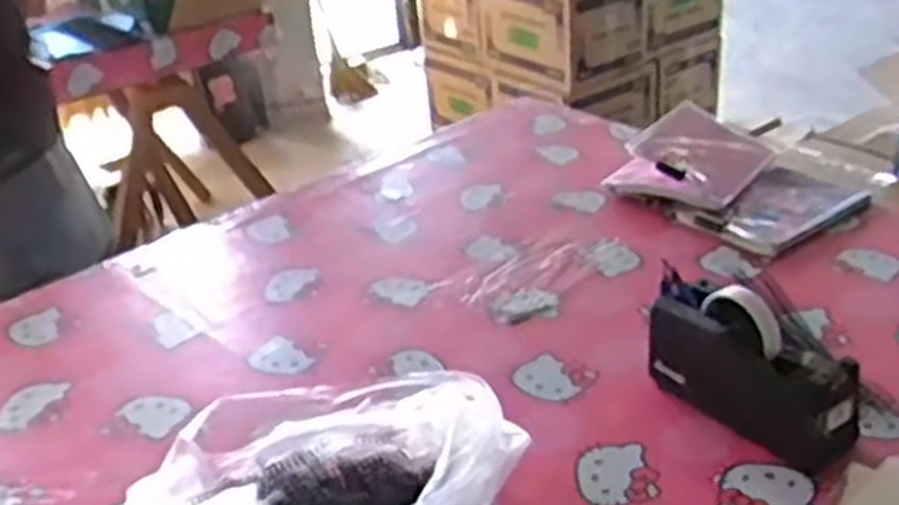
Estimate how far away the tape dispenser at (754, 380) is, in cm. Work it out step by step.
Edges: (650, 308), (859, 433)
True size ≈ 22.6 cm
Size in the image = sqrt((859 - 650)^2 + (433 - 308)^2) = 244 px
Focal length ≈ 990 px
Distance = focal length * true size / size in the image = 990 * 22.6 / 244 = 91.7 cm
